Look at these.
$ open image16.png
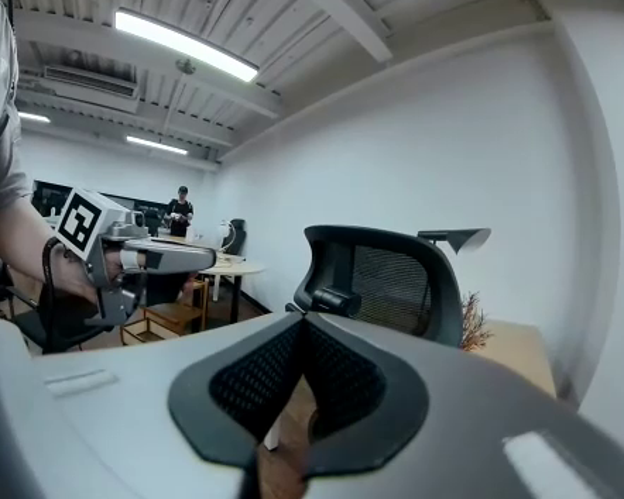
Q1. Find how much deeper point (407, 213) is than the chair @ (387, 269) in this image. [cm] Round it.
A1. 113 centimeters

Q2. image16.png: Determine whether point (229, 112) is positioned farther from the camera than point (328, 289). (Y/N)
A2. Y

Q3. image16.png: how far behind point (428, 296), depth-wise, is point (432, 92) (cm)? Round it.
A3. 89 centimeters

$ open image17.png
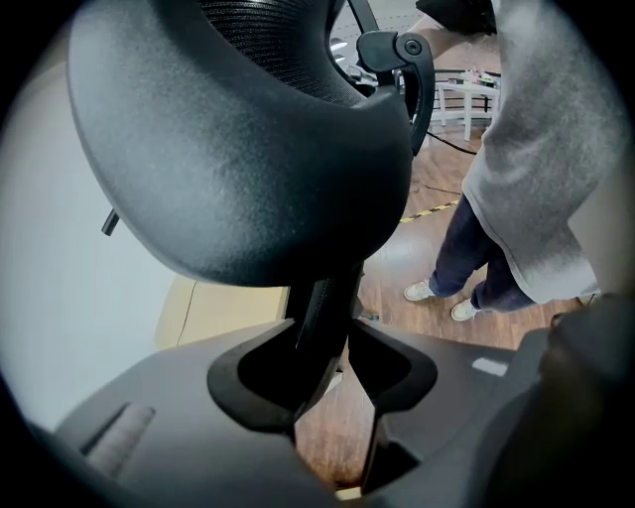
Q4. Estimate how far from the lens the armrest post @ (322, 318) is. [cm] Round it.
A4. 9 centimeters

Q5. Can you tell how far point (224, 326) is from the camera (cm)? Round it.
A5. 37 centimeters

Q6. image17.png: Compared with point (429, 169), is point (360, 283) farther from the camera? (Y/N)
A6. N

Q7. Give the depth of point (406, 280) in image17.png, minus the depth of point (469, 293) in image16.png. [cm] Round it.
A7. -26 centimeters

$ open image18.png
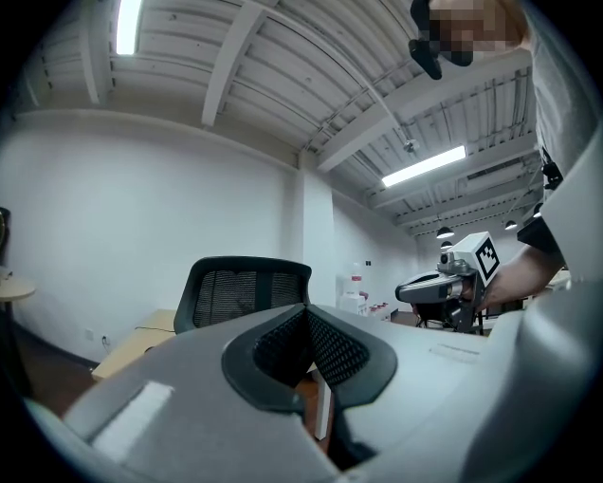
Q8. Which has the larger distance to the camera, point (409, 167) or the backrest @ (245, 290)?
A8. Point (409, 167)

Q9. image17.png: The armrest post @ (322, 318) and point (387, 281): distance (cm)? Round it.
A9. 99 centimeters

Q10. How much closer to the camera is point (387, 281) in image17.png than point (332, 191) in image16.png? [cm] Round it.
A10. 101 centimeters

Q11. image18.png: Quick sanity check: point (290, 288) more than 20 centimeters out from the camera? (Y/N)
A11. Y

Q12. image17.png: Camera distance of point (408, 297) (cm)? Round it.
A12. 82 centimeters

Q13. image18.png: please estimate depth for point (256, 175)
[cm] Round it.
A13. 160 centimeters

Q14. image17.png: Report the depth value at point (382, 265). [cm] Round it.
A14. 103 centimeters

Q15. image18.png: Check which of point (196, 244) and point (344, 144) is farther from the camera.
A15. Point (344, 144)

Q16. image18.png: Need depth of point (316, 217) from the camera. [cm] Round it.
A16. 176 centimeters

